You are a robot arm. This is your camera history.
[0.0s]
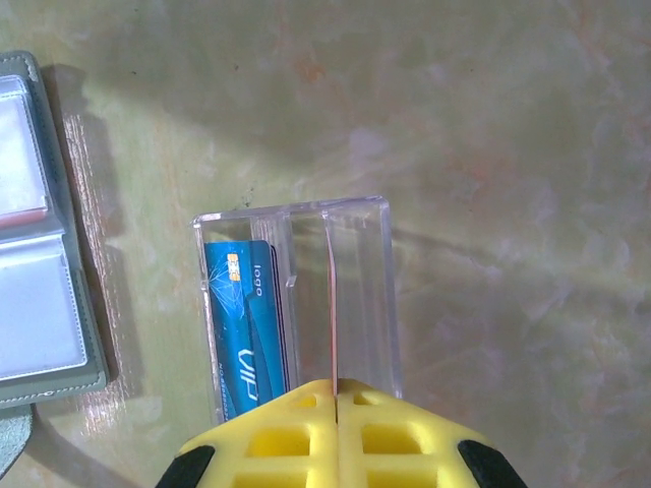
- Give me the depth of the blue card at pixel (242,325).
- Approx. 152 millimeters
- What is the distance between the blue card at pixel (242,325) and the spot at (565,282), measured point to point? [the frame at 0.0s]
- Approx. 152 millimeters
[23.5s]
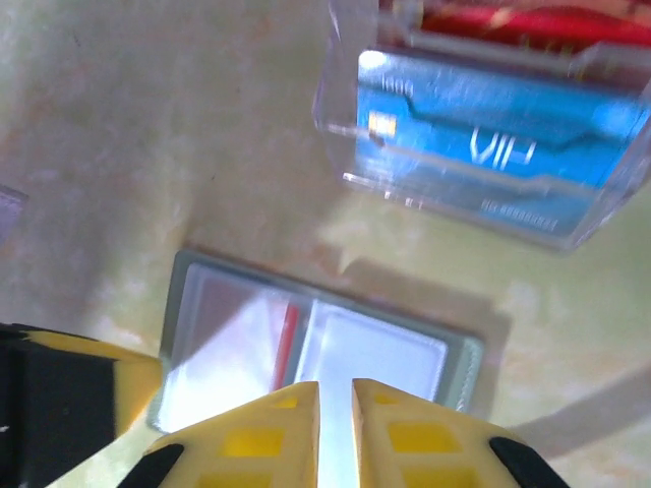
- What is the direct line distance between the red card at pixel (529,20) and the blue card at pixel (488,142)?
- Approx. 37 millimeters
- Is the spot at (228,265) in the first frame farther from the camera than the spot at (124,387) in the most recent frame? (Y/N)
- N
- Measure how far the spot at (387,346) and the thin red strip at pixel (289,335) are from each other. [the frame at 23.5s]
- Approx. 47 millimeters
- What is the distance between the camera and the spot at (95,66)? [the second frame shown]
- Approx. 239 millimeters
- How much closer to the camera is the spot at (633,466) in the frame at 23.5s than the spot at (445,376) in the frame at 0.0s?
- 42 millimeters
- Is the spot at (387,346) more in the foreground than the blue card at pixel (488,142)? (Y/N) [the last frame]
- N
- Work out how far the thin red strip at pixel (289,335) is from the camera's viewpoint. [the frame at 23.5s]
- Approx. 188 millimeters
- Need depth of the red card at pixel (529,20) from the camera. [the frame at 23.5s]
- Approx. 117 millimeters
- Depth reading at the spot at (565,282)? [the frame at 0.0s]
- Approx. 188 millimeters
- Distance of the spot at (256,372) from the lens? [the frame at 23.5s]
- Approx. 193 millimeters
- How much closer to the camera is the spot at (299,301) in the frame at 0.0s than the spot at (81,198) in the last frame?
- 58 millimeters
